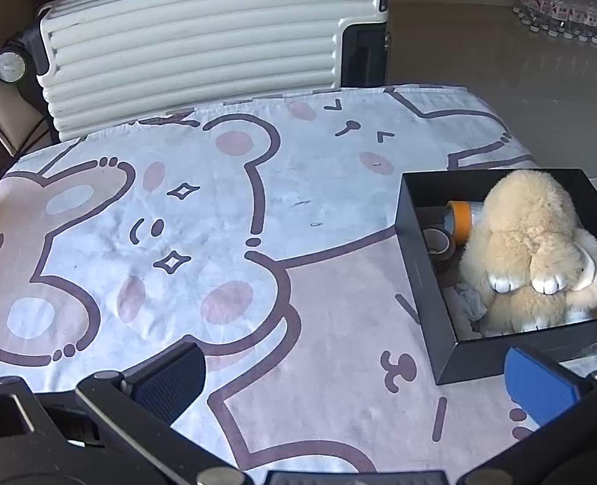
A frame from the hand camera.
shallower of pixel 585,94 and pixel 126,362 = pixel 126,362
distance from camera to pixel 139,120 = 57.7 cm
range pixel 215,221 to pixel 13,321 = 24.0 cm
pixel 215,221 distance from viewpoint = 46.0 cm
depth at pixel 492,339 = 27.7 cm
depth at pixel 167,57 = 53.1 cm
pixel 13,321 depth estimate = 39.6 cm
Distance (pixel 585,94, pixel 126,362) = 116.7 cm
